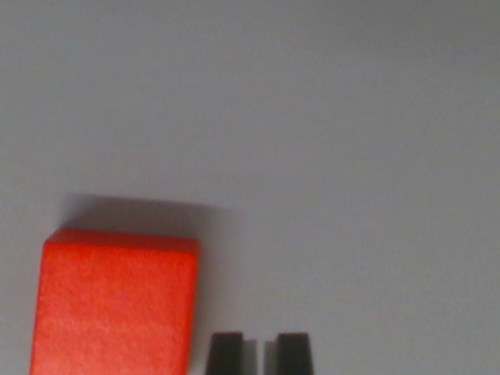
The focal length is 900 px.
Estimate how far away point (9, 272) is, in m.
0.279
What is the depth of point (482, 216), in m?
0.285
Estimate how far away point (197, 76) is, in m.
0.282
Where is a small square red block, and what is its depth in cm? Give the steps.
Position in the image: (117, 291)
Opposite edges: (37, 309), (191, 323)
Size in pixels = sqrt((191 - 37)^2 + (323 - 309)^2) = 155 px
Actual size ≈ 4.4 cm
Depth = focal length * actual size / size in pixels = 900 * 4.4 / 155 = 25.5 cm
